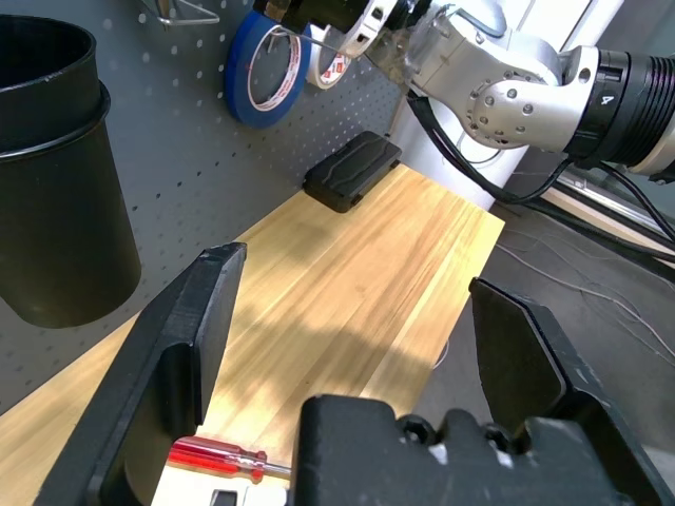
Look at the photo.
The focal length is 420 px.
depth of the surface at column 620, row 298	167.4cm
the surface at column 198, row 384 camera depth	8.3cm
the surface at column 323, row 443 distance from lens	6.1cm
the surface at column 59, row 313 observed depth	19.6cm
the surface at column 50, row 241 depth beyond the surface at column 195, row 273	6.9cm
